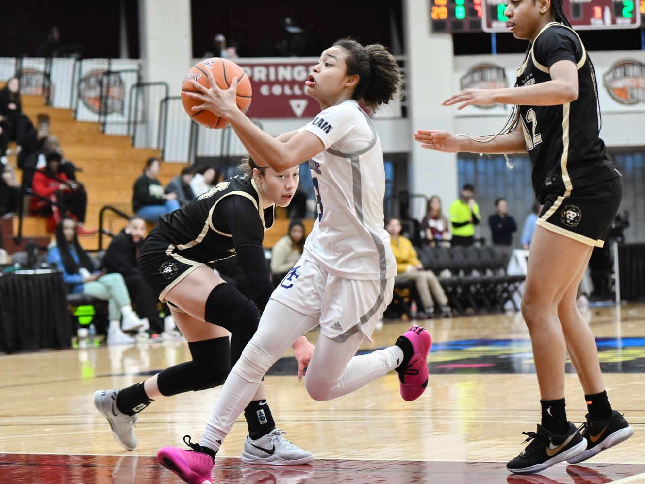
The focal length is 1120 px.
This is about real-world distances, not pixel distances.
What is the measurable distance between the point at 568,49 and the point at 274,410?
2891mm

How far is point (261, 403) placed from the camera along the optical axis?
4.50 meters

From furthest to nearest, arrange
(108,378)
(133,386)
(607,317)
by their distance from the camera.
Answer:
(607,317) → (108,378) → (133,386)

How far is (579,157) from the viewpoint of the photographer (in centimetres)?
396

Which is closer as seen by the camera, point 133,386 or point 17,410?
point 133,386

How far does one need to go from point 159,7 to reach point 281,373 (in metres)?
13.7

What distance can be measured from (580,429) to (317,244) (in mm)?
1169

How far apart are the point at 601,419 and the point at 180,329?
1.76 m

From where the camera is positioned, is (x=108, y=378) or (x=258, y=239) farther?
(x=108, y=378)

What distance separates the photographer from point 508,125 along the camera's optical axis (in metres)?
4.31

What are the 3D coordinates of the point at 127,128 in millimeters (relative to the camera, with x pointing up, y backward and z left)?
(2069, -20425, 3561)

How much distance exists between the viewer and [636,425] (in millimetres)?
4914

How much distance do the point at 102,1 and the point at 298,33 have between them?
4.79m

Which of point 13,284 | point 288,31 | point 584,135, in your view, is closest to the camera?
point 584,135

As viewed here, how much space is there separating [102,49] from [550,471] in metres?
21.6

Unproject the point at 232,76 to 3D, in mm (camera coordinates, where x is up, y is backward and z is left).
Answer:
(635, -4298, 347)

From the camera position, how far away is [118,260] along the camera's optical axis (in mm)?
13091

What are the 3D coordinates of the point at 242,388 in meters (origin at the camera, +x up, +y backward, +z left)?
(-0.52, -3.93, 0.28)

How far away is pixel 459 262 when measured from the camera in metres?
16.9

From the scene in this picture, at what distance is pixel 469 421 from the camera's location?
5.26 m

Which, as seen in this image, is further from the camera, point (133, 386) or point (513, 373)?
point (513, 373)

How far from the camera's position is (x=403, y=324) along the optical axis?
1479 centimetres

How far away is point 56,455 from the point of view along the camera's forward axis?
4694 mm
